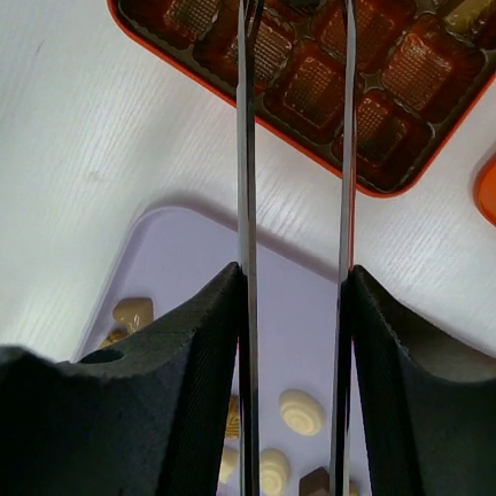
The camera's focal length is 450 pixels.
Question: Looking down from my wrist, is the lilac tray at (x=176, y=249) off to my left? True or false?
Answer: true

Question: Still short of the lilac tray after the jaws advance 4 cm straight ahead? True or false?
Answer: true

